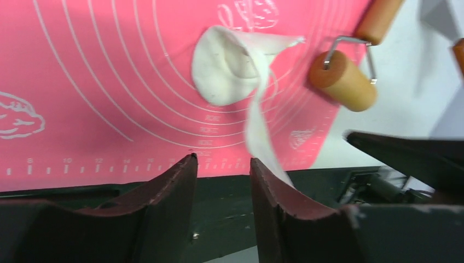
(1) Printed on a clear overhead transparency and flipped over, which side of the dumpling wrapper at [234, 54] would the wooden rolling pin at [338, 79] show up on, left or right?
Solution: left
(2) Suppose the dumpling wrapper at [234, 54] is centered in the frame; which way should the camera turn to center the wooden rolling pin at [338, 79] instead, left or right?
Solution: right
